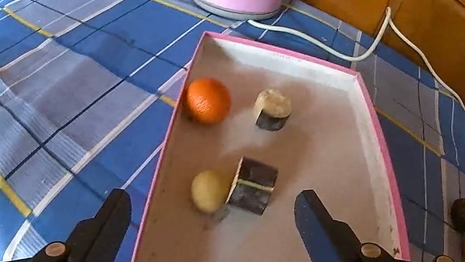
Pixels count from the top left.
Sorting the image centre and the pink-rimmed tray at pixel (320,149) by x descending, which comes first, the object or the centre?
=> the object
Suppose two grippers wait at opposite side edges of the image. Which one, left or right, has the shorter reach to the pink-rimmed tray at pixel (320,149)?
=> right
